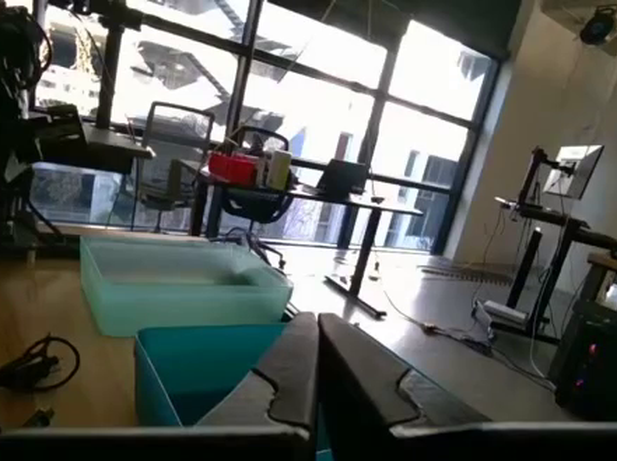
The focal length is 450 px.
range to the blue bin at (x=196, y=361) from gripper tips (meters): 0.352
